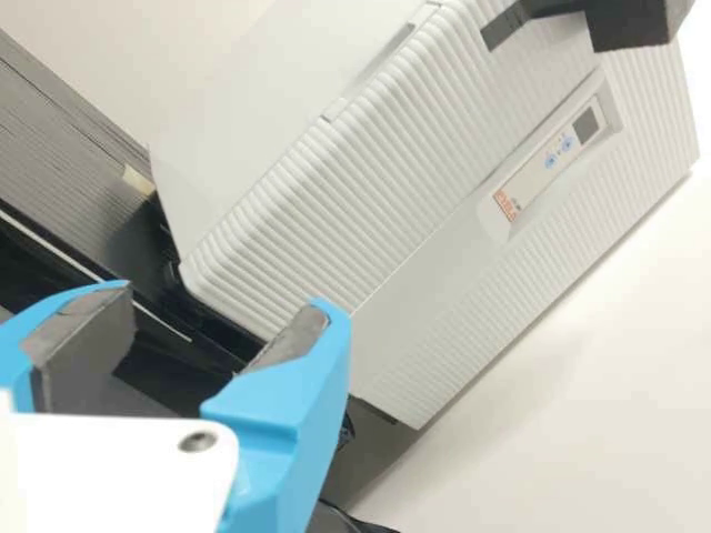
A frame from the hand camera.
Which has the larger depth value, pixel (117, 240) or the white incubator located at (367, 179)?
=> pixel (117, 240)
From the camera's point of view, which is nearer: pixel (604, 116) or pixel (133, 47)?
=> pixel (604, 116)
Which of these is closer to the viewer: pixel (202, 36) or pixel (694, 191)?
=> pixel (694, 191)
Give me the depth of pixel (218, 46). In centimetres, please. Spell it out.
=> one hundred centimetres
distance from camera to pixel (521, 496), in centimetres? Spell it out.
=> forty-seven centimetres
